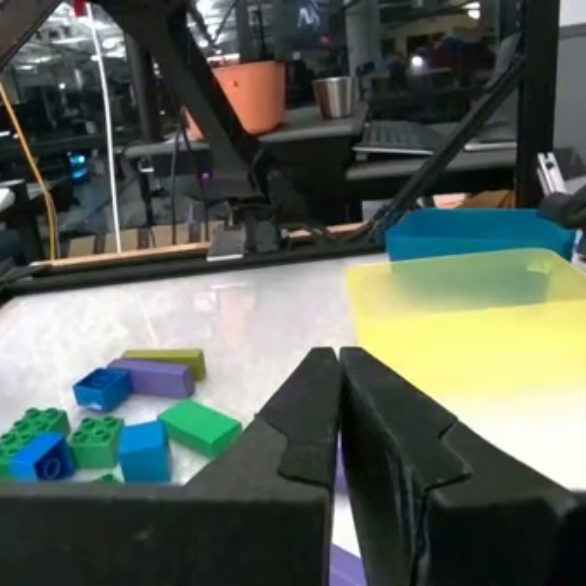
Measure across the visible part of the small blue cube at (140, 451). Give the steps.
True span: about 3.2 cm
Edge pixels: (118, 451), (169, 451)
Apparent span = 169 - 118 = 51 px
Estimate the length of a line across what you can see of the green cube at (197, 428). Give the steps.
True span: about 3.1 cm
Edge pixels: (188, 448), (207, 408)
Apparent span = sqrt((207 - 188)^2 + (448 - 408)^2) = 44 px
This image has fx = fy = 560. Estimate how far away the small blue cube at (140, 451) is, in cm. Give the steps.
Distance from the camera = focal length * true span / apparent span = 560 * 3.2 / 51 = 35.1 cm
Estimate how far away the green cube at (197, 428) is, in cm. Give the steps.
Distance from the camera = focal length * true span / apparent span = 560 * 3.1 / 44 = 39.5 cm
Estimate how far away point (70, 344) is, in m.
0.592
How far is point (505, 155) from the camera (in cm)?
106.3
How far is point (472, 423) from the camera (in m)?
0.382
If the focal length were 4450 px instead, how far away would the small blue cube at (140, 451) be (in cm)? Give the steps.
Distance from the camera = focal length * true span / apparent span = 4450 * 3.2 / 51 = 279.2 cm
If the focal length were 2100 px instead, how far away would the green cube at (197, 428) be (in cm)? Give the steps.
Distance from the camera = focal length * true span / apparent span = 2100 * 3.1 / 44 = 148.0 cm
